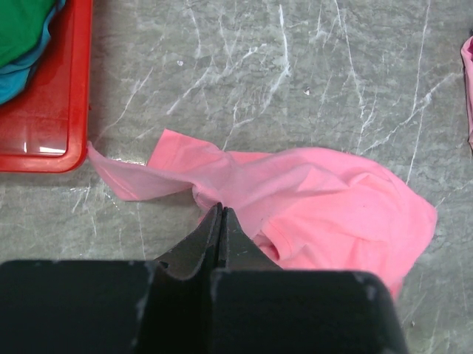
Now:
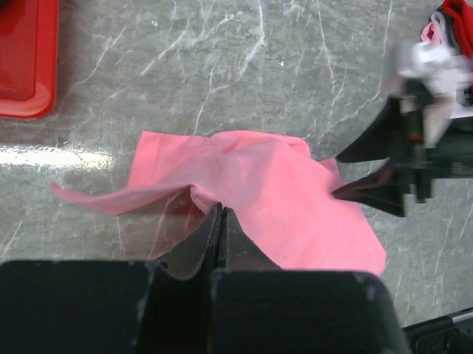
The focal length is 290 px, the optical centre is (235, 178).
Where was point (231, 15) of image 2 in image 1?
[255, 48]
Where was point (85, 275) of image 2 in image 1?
on the gripper
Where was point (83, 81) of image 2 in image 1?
[113, 124]
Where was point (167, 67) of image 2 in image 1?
[192, 105]
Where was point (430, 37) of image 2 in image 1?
[471, 51]
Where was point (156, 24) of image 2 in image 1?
[181, 64]
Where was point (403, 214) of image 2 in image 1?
moved
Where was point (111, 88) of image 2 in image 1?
[139, 129]
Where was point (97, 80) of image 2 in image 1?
[126, 122]
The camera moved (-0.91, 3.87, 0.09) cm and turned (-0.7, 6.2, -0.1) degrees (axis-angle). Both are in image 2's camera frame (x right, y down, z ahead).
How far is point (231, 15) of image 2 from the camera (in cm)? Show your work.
Match in image 1: (255, 48)
Lens distortion: small
Corrected for the turn = (255, 48) rotated by (0.7, -6.2, 0.1) degrees = (224, 44)
Parallax in y = 44 - 15 = 29 px
Pixels from centre = 44 - 178 = -134 px
Depth = (focal length * move down - pixels from centre * move ahead) / parallax = (290 * 3.87 - (-134) * 0.09) / 29 = (1122.3 - (-12.06)) / 29 = 1134.36 / 29 = 39.1 cm
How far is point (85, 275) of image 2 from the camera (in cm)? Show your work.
Match in image 1: it moves with the camera, so can't triangulate
Depth by eye ≈ 3.3 cm
